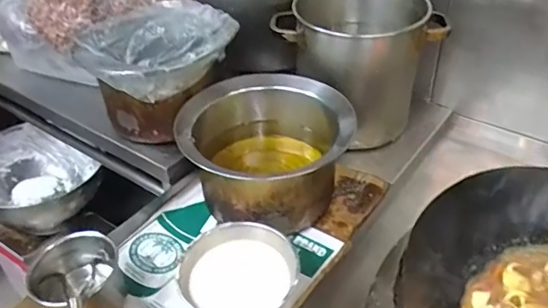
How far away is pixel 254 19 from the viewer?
3.492ft

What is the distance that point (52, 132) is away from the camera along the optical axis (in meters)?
1.52

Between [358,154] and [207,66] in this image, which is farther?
[358,154]

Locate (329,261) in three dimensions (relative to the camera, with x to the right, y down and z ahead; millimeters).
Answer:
(88, 170, 768)

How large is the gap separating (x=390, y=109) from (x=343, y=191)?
209mm

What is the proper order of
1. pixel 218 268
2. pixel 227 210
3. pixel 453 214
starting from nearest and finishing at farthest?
pixel 453 214
pixel 218 268
pixel 227 210

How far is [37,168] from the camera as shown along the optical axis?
1.54 meters

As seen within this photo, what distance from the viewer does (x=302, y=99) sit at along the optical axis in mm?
837

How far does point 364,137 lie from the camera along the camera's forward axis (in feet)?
3.28

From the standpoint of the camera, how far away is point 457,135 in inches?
43.18

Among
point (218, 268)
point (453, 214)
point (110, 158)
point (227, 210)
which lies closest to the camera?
point (453, 214)

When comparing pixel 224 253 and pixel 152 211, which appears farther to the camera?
pixel 152 211

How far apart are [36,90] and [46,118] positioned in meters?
0.17

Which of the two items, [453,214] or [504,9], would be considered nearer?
[453,214]

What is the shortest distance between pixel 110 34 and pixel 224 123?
0.967 ft

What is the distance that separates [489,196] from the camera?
0.66m

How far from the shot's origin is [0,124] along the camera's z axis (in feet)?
4.87

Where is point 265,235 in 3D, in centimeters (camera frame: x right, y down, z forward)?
(-1.3, 12.0, 71.8)

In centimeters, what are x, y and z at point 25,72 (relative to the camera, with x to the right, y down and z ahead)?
(-62.2, -20.5, 121.4)

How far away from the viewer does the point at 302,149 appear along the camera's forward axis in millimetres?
898

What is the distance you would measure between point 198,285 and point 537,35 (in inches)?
30.55

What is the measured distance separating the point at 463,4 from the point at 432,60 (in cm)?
13.0

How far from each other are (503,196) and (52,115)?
1.23 meters
